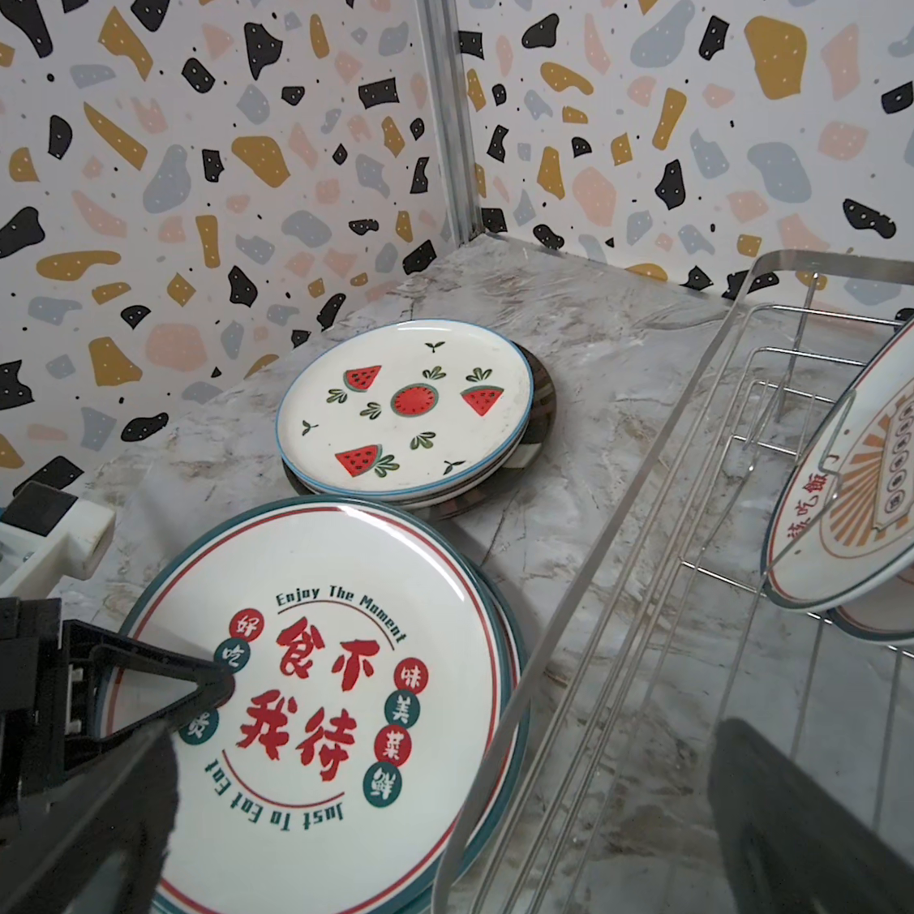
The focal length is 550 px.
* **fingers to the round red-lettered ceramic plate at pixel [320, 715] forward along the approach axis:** 14 cm.
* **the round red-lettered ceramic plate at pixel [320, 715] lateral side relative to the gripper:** Left.
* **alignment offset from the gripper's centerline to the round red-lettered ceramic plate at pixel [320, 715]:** 6 cm to the left and 17 cm down.
